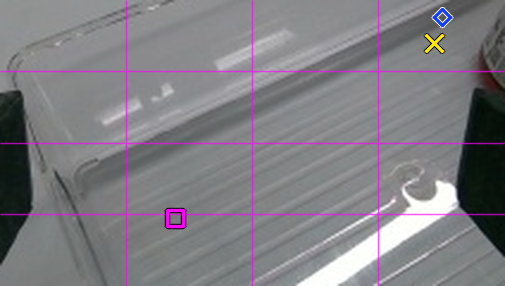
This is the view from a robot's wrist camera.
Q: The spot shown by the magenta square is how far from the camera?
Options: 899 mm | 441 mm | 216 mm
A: 216 mm
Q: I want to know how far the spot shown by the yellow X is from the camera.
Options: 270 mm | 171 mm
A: 270 mm
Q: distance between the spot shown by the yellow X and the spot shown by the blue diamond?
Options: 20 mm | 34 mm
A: 20 mm
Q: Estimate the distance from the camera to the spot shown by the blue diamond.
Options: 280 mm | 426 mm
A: 280 mm
